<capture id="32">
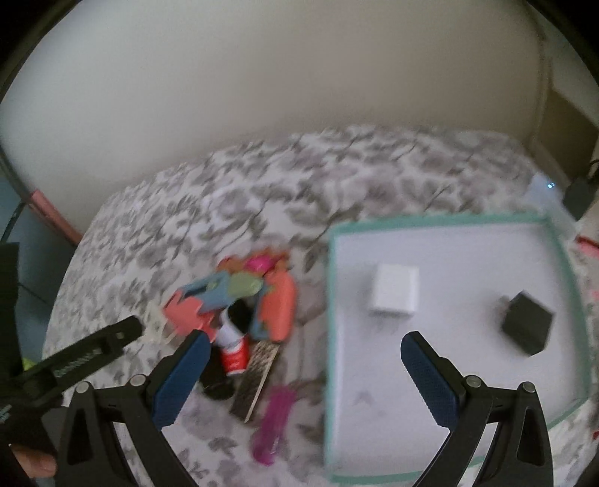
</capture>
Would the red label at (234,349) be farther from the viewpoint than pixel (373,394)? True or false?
True.

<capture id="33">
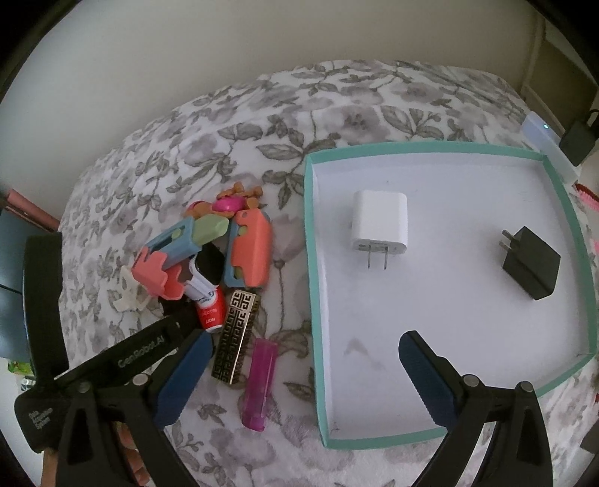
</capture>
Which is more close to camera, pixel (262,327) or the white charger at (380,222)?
The white charger at (380,222).

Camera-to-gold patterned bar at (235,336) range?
Approx. 17.2 cm.

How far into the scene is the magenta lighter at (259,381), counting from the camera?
Approx. 16.4 cm.

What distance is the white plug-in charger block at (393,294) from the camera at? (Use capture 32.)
Approx. 17.9 cm.

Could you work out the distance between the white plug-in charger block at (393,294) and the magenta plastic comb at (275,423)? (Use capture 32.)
Approx. 15.1 cm.

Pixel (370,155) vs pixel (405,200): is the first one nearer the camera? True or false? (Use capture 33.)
False.

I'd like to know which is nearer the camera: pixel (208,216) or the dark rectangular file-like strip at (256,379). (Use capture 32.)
The dark rectangular file-like strip at (256,379).

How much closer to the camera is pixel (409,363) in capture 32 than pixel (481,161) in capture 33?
7.6 cm.

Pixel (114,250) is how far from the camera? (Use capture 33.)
Approx. 27.0 cm.

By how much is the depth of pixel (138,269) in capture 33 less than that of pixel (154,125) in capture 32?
26.9 cm.

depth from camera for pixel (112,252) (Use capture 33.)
Approx. 27.0 cm.

